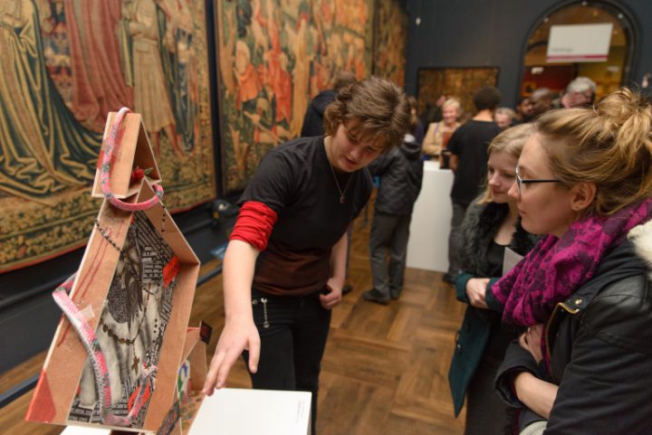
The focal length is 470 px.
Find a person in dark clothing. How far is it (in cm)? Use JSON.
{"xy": [319, 130], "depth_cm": 303.5}
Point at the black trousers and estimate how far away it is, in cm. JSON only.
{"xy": [397, 248], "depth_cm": 349.8}
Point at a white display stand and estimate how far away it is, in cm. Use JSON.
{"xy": [431, 221], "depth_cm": 402.8}
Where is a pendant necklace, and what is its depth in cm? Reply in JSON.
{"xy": [338, 183], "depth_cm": 152.0}
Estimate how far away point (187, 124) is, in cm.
303.0
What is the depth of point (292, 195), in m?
1.443
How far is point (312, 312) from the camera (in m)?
1.627
